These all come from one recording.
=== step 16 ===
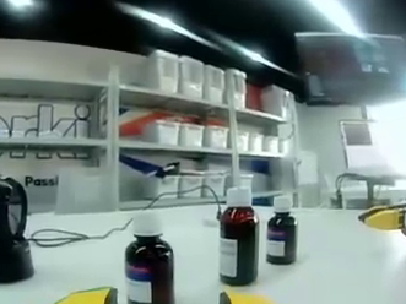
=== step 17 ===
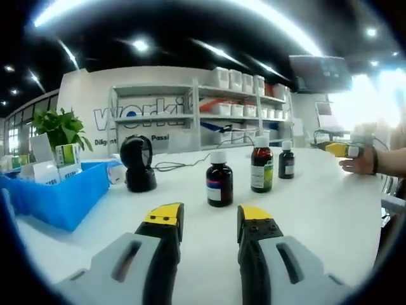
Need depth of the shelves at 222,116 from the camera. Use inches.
87.7 in

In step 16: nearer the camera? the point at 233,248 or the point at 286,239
the point at 233,248

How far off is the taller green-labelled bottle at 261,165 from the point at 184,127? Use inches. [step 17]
93.7 in

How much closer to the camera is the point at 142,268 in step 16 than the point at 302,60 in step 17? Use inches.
19.3 in

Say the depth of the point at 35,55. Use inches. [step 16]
85.9 in

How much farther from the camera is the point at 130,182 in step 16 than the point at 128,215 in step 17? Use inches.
83.8 in

